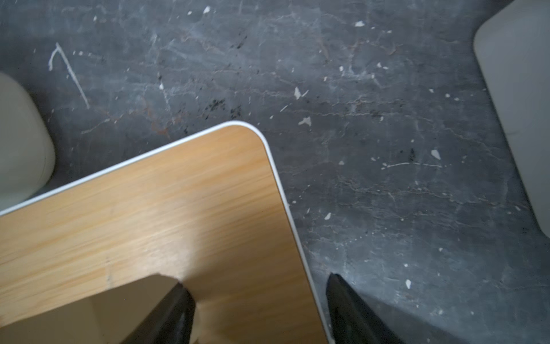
### Which is the closer of the two, point x=322, y=220 or point x=345, y=305?
Point x=345, y=305.

### How distant is point x=246, y=31 from point x=345, y=305? (in centimetres) Say it as you would aloud.
Twenty centimetres.

### Please tell me the depth of point x=165, y=109 as seen from the camera. (in centimetres) Say it as you would aloud.
Eighteen centimetres.

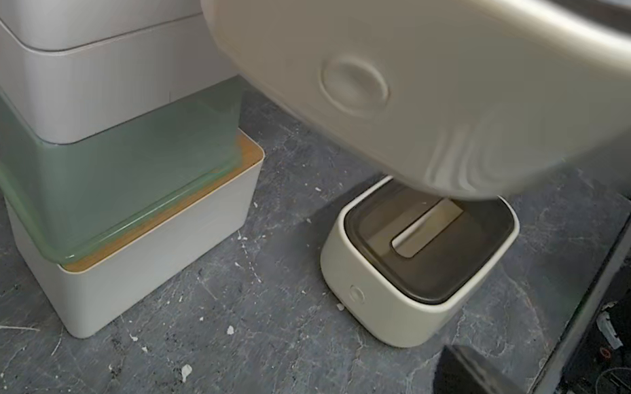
### Which is the closer of the two, point x=555, y=388 or point x=10, y=121?
Point x=10, y=121.

### How distant is point x=10, y=121 from point x=433, y=348? (in centimetres) Say it as you would aloud.
Forty-one centimetres.

### Please tell me the depth of point x=433, y=348 as seen from the camera. (in centimetres) Say it as you would aloud.
Forty-eight centimetres.

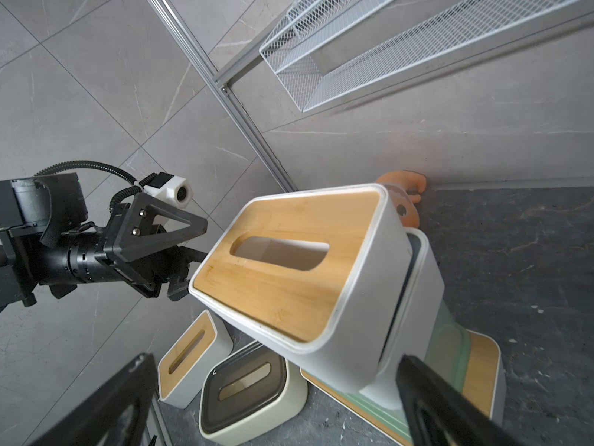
### Which is the closer of the two, point x=525, y=207 or point x=343, y=364?
Point x=343, y=364.

### How distant is point x=343, y=364 from point x=24, y=146? (in centimetres) Say it as you would aloud.
Seventy-one centimetres.

### Please tell me the depth of point x=267, y=74 as seen from the camera. (in centimetres) Say it as you would aloud.
Sixty-three centimetres.

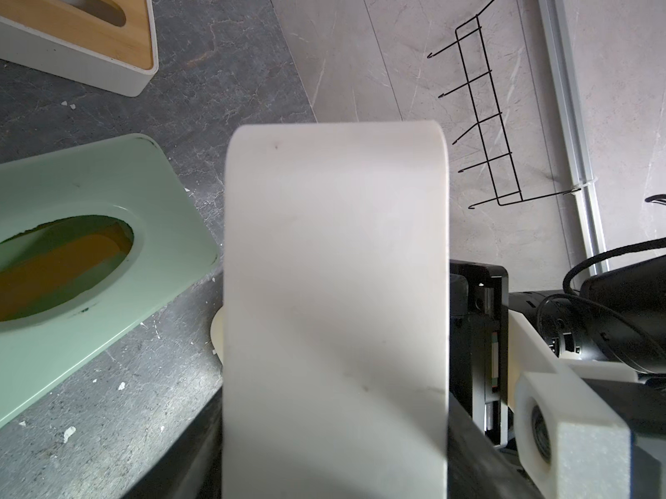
### Which is the closer of the two, point x=494, y=186 or point x=282, y=129?
Point x=282, y=129.

### How distant is point x=500, y=60 from point x=451, y=388? (in centimetres) Say it as you would aloud.
Fifty-nine centimetres.

### Please tell me the depth of point x=451, y=388 as seen from the camera. (in centimetres) Say it as you would aloud.
Sixteen centimetres.

